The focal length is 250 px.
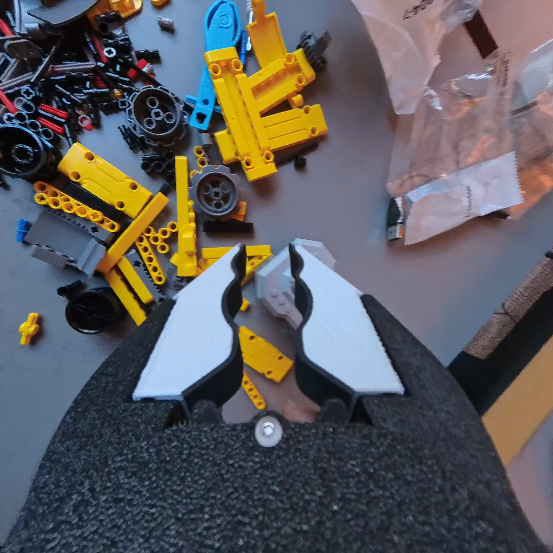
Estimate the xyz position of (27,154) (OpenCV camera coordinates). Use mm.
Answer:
(-160, -79, 154)

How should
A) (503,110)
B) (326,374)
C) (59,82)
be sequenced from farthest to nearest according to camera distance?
(503,110), (59,82), (326,374)

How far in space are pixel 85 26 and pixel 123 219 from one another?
0.123 meters

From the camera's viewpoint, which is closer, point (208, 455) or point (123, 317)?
point (208, 455)

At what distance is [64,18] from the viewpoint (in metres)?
0.145

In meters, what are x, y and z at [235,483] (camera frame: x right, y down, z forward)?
(-0.007, 0.037, 0.045)

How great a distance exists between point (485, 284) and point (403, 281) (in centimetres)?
10.1

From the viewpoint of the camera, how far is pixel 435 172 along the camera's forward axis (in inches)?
8.67

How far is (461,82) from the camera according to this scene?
0.183 meters

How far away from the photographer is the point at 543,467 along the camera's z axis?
196 mm

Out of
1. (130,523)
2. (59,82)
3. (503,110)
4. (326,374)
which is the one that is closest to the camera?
(130,523)

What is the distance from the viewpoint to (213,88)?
0.175 meters

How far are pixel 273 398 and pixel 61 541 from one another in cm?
20.5

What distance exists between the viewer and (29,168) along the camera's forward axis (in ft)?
0.511

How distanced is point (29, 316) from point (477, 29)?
0.445 metres

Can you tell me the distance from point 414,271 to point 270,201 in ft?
0.515

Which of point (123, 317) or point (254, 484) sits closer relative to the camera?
point (254, 484)

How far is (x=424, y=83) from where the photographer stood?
0.191 m

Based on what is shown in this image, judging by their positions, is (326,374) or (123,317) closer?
(326,374)

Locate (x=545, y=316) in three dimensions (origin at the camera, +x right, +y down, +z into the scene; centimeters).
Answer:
(28.3, 4.2, 27.0)

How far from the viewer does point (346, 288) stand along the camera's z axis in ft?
0.333

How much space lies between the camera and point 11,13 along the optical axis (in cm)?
14.9

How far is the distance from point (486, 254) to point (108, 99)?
0.363 m
